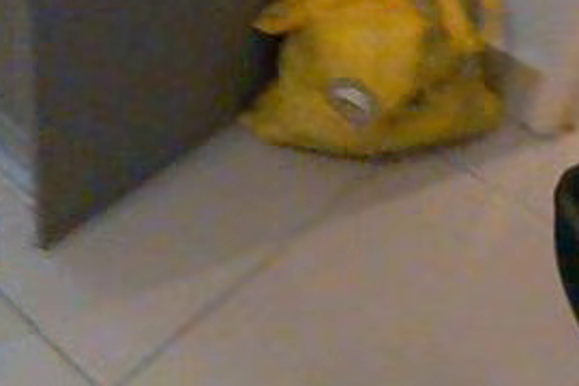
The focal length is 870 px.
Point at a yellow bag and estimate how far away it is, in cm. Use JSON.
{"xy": [389, 26], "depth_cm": 91.1}
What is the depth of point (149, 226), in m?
0.966
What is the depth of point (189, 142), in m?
1.036
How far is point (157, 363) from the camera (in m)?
0.852
